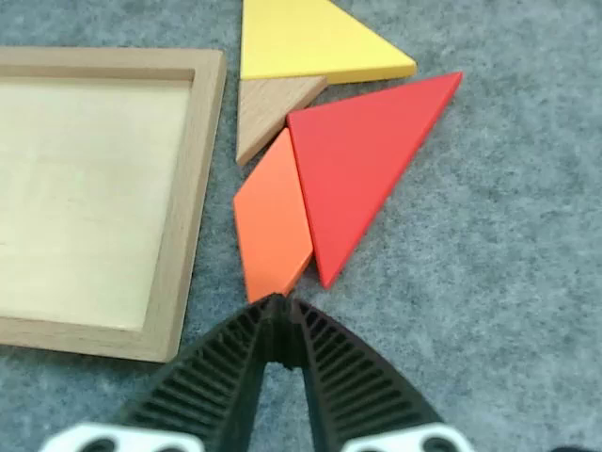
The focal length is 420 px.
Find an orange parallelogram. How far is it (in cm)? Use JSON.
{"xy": [274, 221], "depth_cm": 14.7}
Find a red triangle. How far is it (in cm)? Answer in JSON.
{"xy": [357, 160], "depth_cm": 15.0}
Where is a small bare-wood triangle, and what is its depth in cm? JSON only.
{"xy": [264, 107], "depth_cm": 16.2}
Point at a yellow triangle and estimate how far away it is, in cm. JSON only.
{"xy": [310, 39], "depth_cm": 16.9}
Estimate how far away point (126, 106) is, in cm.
17.3
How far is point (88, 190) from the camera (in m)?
0.164
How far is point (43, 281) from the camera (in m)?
0.156
